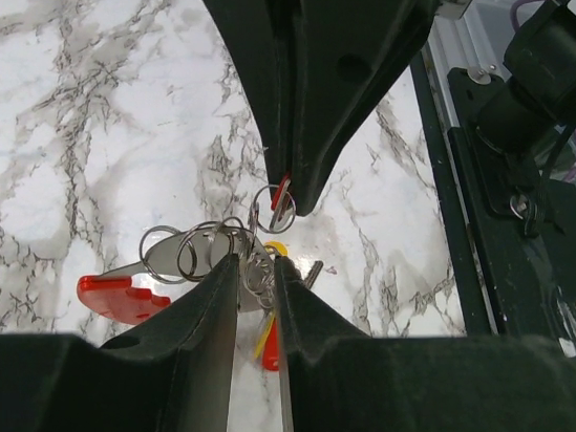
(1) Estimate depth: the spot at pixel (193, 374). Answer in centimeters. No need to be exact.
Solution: 7
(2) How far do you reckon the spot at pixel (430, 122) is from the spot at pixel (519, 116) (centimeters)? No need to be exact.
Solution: 9
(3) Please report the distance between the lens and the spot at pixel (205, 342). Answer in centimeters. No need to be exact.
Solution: 8
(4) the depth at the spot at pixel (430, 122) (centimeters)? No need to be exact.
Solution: 45
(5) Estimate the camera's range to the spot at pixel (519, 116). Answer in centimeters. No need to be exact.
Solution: 39
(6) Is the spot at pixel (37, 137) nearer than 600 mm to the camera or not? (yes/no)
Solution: Yes
